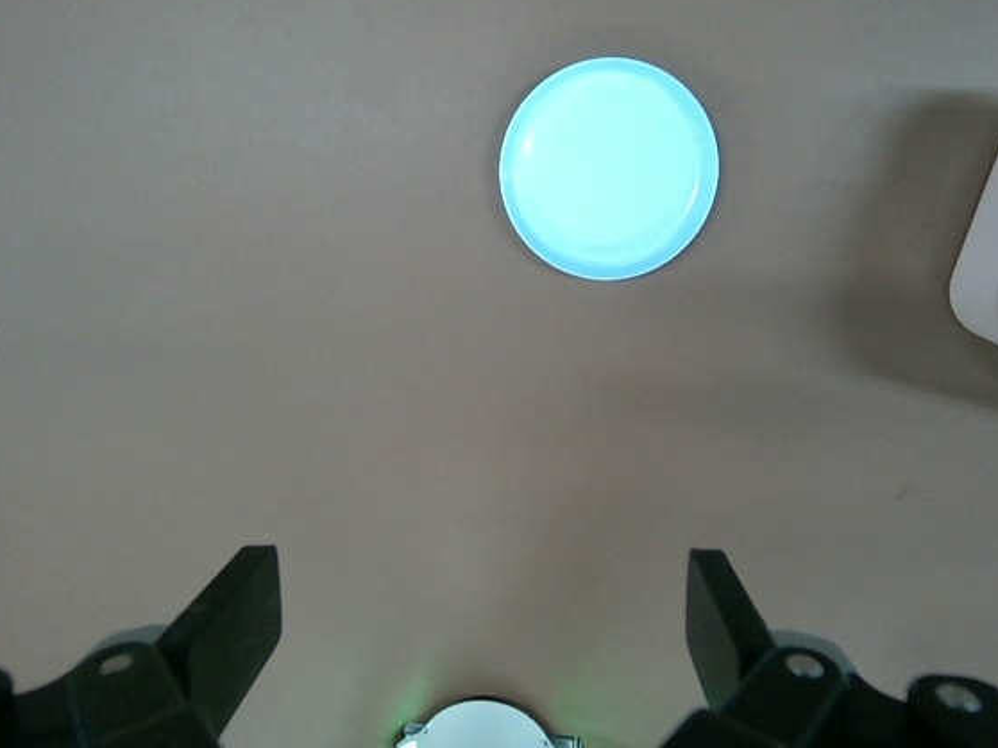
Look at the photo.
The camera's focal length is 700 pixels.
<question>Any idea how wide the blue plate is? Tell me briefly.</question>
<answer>The span of the blue plate from edge to edge is 186 millimetres.</answer>
